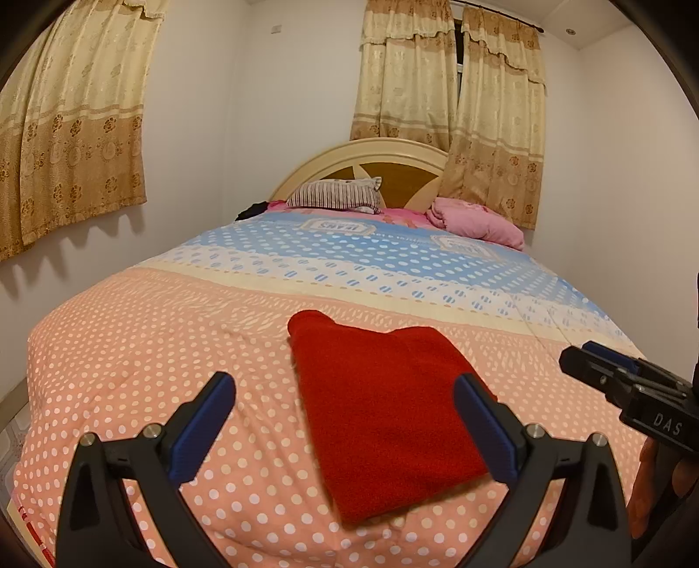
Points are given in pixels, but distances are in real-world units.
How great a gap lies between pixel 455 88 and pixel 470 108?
7.64 inches

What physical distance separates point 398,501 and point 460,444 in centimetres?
7.7

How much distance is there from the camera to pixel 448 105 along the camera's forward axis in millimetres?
1452

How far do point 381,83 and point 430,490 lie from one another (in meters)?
2.190

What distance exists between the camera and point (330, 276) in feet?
2.030

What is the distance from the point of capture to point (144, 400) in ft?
0.784

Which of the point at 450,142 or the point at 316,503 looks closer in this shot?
the point at 316,503

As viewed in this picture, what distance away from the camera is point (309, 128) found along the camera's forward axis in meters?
1.761

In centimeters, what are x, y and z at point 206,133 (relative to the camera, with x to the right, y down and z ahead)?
(-105.7, -128.9, 161.2)

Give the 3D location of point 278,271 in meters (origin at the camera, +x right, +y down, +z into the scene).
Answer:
(-0.151, -0.063, 0.625)

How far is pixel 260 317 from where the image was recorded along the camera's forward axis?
442 mm

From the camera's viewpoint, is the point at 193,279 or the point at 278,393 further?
the point at 193,279

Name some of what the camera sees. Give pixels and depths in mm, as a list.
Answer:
- peach dotted bedspread [153,372]: 283 mm
- pink pillow [476,220]: 1335 mm
- striped pillow [334,194]: 1624 mm
- red cloth [385,415]: 230 mm
- cream headboard [371,150]: 1713 mm

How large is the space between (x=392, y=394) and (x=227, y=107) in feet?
8.190

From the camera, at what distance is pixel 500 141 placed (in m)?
1.443

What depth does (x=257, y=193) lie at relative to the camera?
203.6cm

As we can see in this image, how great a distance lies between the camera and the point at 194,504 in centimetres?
15.2

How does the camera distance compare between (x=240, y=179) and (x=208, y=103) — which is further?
(x=240, y=179)
